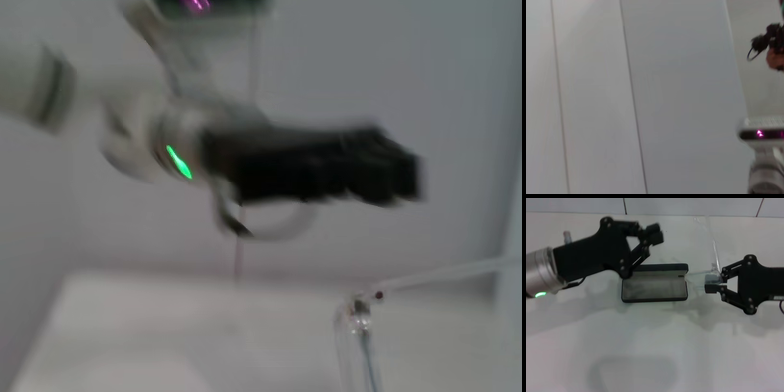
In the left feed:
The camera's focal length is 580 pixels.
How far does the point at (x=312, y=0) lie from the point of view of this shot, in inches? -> 29.3 in
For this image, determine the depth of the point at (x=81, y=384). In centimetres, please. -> 56.6 cm
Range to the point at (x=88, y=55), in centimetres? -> 73.6 cm
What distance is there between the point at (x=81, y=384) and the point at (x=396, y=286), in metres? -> 0.482 m
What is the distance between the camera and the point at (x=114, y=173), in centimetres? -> 78.2 cm
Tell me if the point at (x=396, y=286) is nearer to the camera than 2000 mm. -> Yep
